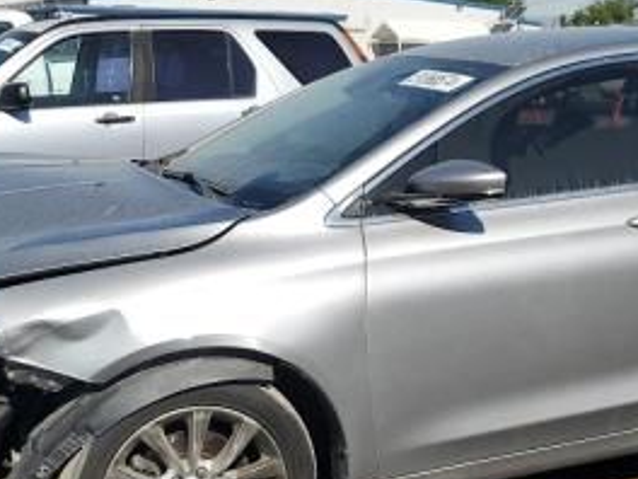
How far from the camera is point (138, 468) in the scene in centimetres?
383

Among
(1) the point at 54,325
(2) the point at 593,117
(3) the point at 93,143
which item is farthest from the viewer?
(3) the point at 93,143

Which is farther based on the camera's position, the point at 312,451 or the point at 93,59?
the point at 93,59

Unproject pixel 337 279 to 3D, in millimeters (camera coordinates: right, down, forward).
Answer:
(57, 123, 3965)

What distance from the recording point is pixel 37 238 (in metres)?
4.04

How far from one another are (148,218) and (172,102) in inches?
201

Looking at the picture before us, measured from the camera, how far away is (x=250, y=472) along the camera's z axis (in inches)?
154

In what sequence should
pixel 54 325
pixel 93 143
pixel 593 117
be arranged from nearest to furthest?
pixel 54 325 → pixel 593 117 → pixel 93 143

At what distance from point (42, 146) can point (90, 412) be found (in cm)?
535

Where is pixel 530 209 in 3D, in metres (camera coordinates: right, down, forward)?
(0.71, -0.10, 4.26)

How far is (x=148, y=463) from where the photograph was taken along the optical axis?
3.84 m

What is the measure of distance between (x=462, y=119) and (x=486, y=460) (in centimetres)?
114

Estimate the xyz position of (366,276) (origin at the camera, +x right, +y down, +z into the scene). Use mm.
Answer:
(146, 116, 3989)

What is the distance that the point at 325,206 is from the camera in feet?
13.3

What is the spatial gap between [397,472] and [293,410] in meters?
0.41

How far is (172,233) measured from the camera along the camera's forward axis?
3956 millimetres

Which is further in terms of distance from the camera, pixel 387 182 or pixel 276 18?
pixel 276 18

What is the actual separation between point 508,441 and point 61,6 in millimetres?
9218

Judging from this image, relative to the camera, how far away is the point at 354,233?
4.04 meters

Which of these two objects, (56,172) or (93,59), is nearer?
(56,172)

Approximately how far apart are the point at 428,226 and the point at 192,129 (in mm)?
5203

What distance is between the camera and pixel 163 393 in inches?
148

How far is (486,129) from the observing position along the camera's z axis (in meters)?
4.30
